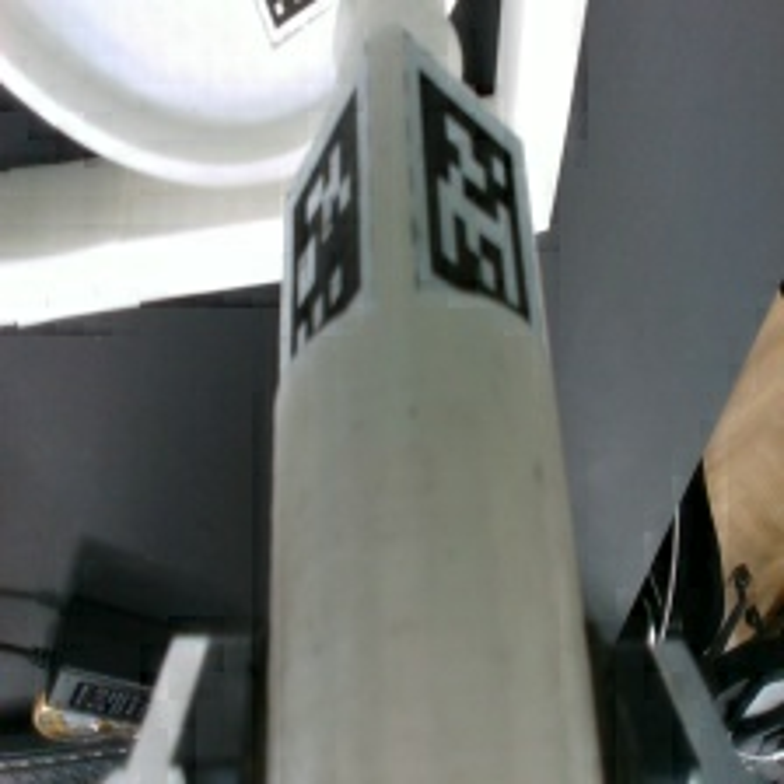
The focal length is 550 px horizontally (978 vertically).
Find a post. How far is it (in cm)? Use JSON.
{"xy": [404, 456], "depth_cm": 7.4}
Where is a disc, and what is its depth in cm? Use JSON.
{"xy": [194, 89], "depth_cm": 21.2}
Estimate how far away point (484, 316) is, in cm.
8.1
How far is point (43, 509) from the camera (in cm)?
34.6
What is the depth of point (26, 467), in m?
0.324
